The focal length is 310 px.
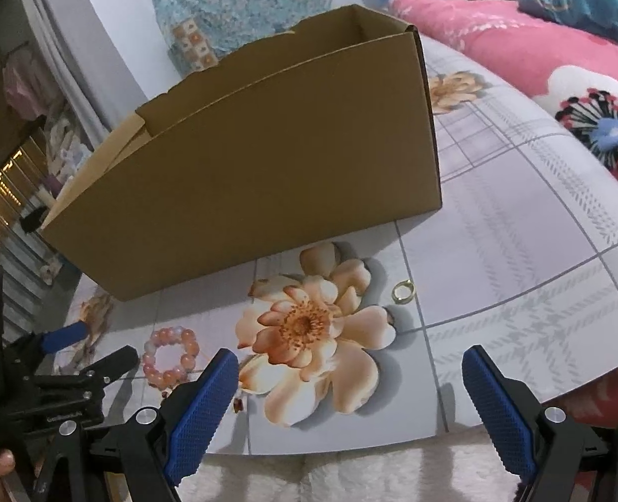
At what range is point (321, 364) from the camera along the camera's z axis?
14.8cm

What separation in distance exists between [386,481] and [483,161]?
199 millimetres

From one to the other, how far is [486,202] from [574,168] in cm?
6.6

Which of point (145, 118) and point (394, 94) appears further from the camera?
point (145, 118)

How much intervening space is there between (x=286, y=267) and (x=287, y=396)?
0.274 ft

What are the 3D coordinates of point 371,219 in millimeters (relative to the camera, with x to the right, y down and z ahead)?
(38, -20, 185)

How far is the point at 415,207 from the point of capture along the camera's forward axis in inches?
6.93

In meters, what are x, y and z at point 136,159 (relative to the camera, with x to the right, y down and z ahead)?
(-0.094, -0.050, 0.142)

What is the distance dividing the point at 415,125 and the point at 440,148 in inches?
3.52

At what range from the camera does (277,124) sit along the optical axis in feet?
0.44

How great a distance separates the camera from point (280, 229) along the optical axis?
191mm

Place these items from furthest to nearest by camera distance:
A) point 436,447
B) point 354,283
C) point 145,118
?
point 145,118 > point 354,283 > point 436,447

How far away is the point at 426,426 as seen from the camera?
109 mm

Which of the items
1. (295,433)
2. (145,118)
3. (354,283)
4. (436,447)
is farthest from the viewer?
(145,118)

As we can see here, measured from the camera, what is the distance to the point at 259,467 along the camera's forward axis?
5.24 inches

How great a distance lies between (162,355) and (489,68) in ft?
1.42

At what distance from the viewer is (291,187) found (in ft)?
0.54

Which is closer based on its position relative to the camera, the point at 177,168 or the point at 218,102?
the point at 218,102

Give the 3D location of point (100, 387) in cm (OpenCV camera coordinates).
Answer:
(-14.0, 8.4, 15.3)

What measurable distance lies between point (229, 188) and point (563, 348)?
0.18 m

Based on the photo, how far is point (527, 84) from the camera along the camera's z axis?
211 millimetres

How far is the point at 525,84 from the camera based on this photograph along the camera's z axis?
8.38 inches
